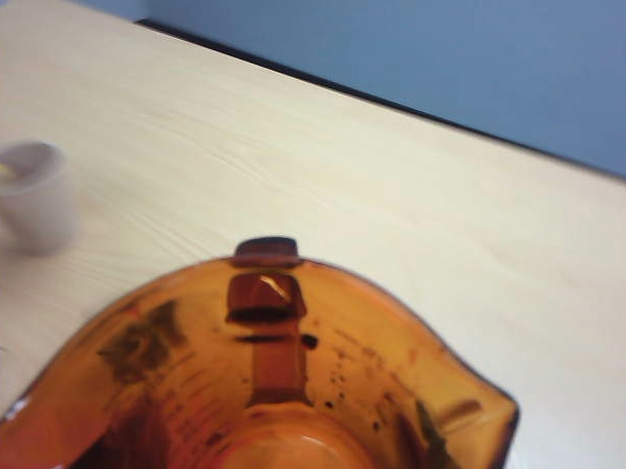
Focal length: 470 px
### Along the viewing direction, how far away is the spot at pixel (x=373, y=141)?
23.4 inches

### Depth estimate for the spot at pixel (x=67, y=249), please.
18.4 inches

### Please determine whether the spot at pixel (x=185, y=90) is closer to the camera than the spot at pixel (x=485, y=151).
nope

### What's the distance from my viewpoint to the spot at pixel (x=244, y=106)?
25.7 inches

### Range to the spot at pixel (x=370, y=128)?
24.2 inches

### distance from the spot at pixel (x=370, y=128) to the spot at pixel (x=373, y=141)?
1.1 inches

